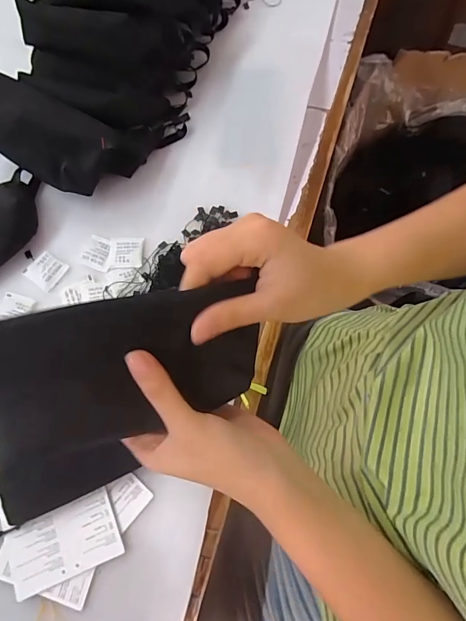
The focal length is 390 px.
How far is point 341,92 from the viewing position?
55.8 centimetres

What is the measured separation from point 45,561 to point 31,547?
0.059 ft

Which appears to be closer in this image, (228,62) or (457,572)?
(457,572)

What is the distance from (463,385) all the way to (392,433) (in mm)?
58

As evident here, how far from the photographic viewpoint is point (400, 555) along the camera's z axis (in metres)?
0.276

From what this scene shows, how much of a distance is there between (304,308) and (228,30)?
1.727ft

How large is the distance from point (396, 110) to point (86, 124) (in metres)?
0.798

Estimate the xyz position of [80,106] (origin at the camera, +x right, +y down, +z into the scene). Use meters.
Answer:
(-0.180, -0.237, 0.444)

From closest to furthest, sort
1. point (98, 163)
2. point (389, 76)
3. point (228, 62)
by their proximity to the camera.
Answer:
point (98, 163), point (228, 62), point (389, 76)

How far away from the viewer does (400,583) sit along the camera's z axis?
26.7cm

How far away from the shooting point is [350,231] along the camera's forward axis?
1.034 metres

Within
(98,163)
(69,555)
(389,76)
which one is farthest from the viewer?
(389,76)

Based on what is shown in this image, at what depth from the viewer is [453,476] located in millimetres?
257

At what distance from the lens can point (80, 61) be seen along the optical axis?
46.6 cm

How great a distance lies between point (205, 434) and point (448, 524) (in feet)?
0.493

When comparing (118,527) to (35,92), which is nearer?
(118,527)

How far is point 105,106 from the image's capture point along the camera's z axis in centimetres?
44.6

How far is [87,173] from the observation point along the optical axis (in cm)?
44.1

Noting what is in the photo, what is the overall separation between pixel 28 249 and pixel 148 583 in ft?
1.228

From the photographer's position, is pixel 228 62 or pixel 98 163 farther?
pixel 228 62

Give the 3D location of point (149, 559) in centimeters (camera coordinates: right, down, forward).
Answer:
(-7.7, 22.3, 33.8)

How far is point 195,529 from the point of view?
0.343 m

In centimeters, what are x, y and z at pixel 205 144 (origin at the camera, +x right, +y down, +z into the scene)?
(-4.0, -21.4, 50.9)
